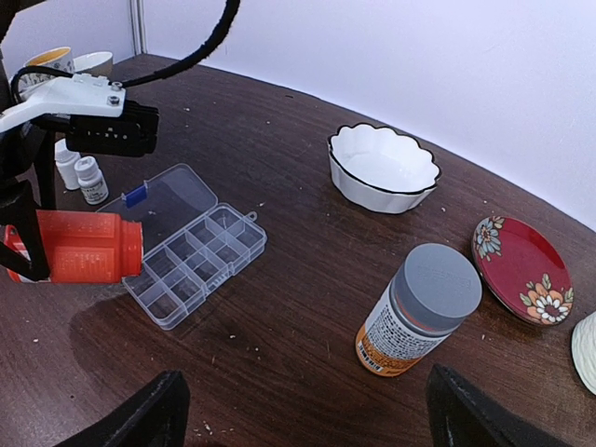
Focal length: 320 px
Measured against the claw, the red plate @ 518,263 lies right.
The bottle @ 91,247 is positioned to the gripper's left.
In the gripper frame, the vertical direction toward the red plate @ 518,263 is down.
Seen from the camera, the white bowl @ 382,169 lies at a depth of 40.1 cm.
